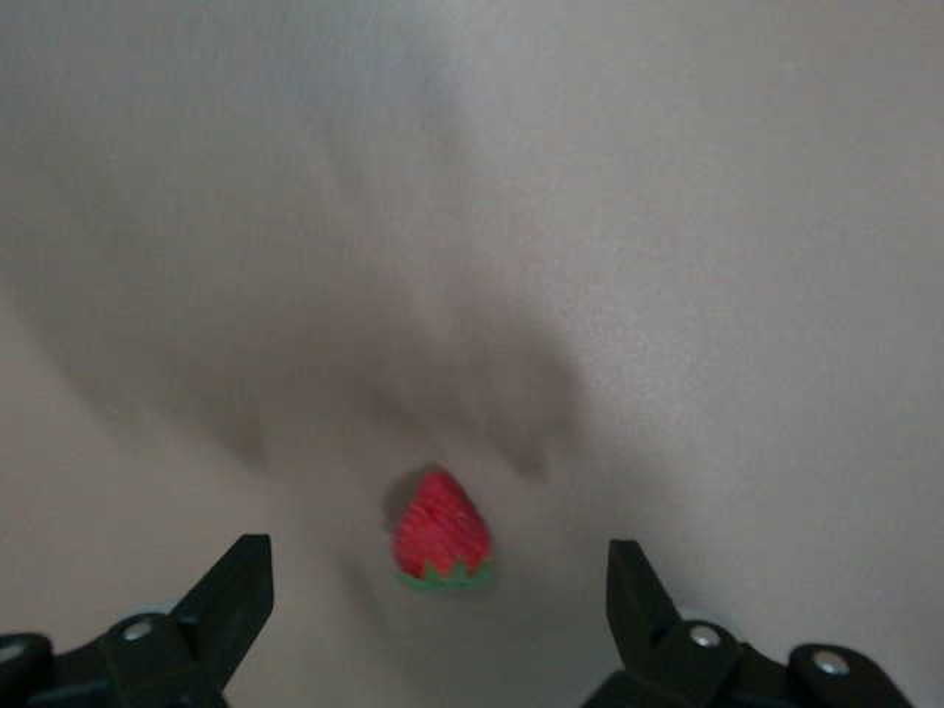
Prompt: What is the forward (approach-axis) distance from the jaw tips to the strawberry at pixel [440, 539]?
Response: Roughly 0.9 inches

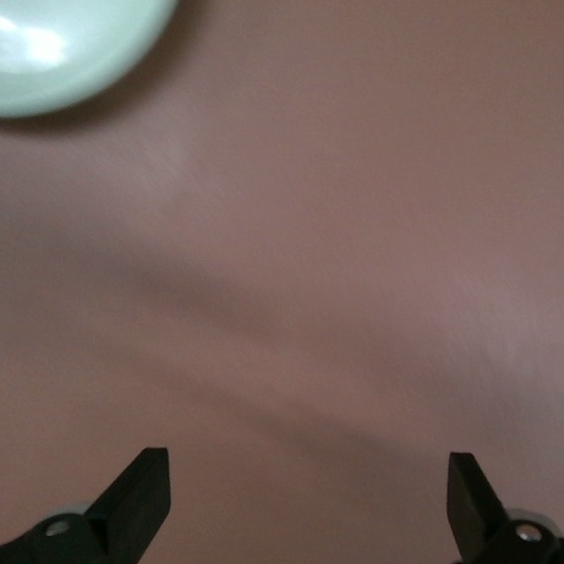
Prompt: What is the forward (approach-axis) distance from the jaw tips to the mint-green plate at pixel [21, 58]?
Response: Roughly 4.0 inches

